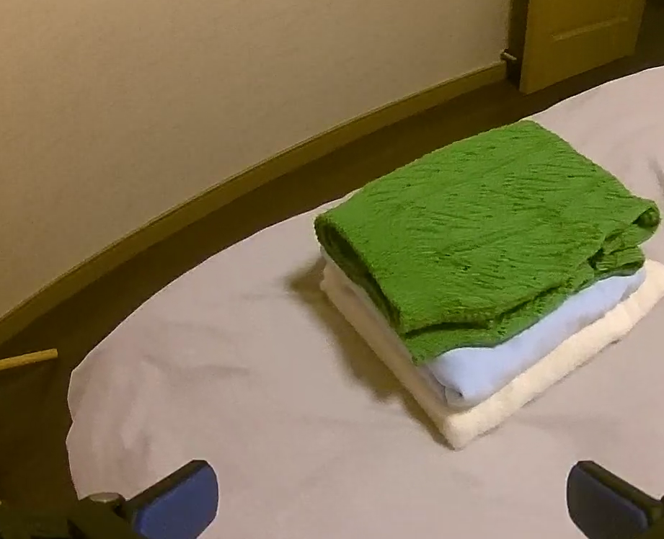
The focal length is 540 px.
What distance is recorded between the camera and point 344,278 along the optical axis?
486 mm

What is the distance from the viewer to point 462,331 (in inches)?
15.58

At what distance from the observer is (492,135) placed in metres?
0.520

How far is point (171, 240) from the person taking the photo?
1.516m

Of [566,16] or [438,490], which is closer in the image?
[438,490]

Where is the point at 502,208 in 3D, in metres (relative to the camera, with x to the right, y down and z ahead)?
(0.148, -0.056, 0.452)

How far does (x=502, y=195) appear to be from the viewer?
18.20 inches

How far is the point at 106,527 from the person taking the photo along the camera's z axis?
3.15 inches

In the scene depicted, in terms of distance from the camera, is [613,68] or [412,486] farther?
[613,68]

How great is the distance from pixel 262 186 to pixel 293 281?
1.147 metres

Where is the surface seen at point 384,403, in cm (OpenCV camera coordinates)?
(4.4, 11.4, 45.0)

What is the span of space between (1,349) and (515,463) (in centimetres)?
143.8

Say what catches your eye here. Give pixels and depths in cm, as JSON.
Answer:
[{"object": "cream wall", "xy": [115, 57], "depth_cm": 113.6}, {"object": "green knit", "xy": [476, 230], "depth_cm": 43.4}, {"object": "light blue garment", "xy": [519, 345], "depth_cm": 40.3}]

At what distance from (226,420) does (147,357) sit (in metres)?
0.115

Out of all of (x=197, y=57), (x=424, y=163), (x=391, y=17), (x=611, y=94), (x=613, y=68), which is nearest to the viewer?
(x=424, y=163)

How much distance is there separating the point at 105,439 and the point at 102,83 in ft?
3.184

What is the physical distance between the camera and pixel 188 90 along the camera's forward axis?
51.62 inches

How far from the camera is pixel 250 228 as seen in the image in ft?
4.977
